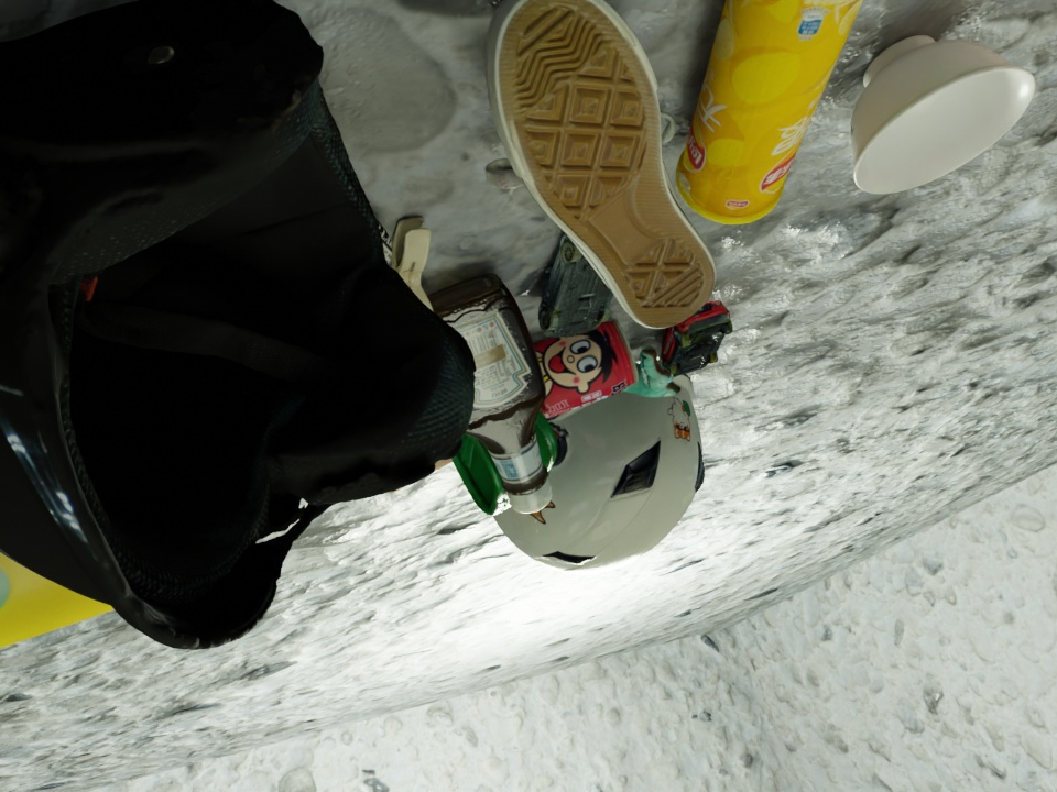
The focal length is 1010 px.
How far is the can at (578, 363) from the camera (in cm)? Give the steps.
Edges: (541, 406), (636, 378)
Real size ≈ 8.6 cm
Size in pixels = √((636 - 541)² + (406 - 378)²) = 99 px
Depth = focal length × real size / size in pixels = 1010 × 8.6 / 99 = 87.7 cm
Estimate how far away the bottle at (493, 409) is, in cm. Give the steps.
Edges: (467, 278), (534, 513)
Real size ≈ 18.9 cm
Size in pixels = √((534 - 467)² + (513 - 278)²) = 244 px
Depth = focal length × real size / size in pixels = 1010 × 18.9 / 244 = 78.2 cm
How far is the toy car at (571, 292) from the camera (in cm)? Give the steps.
Edges: (565, 235), (565, 336)
Real size ≈ 7.7 cm
Size in pixels = 336 - 235 = 101 px
Depth = focal length × real size / size in pixels = 1010 × 7.7 / 101 = 77.0 cm
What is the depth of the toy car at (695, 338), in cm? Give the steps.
Edges: (661, 366), (731, 319)
Real size ≈ 7.7 cm
Size in pixels = √((731 - 661)² + (366 - 319)²) = 84 px
Depth = focal length × real size / size in pixels = 1010 × 7.7 / 84 = 92.6 cm
